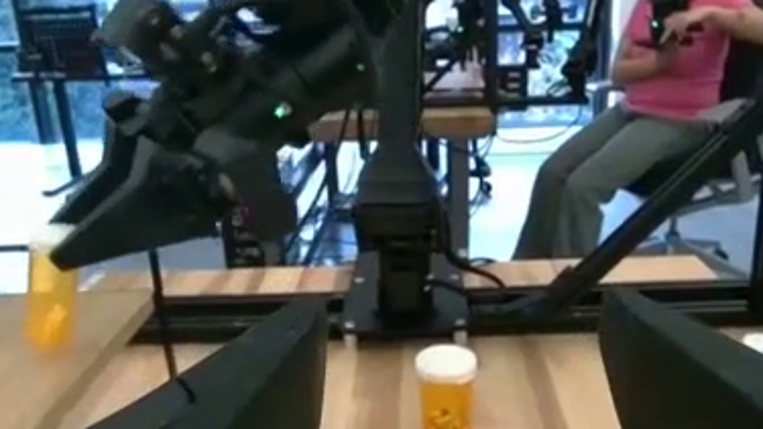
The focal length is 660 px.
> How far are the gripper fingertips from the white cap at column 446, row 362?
About 39.3 cm.
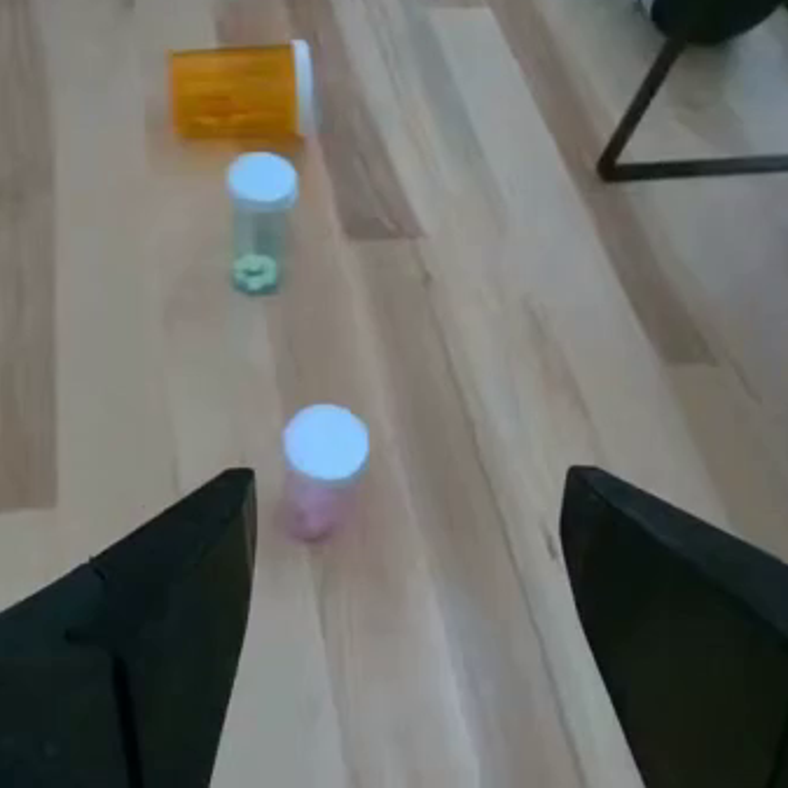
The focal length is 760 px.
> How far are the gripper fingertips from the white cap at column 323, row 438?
About 12.9 cm.
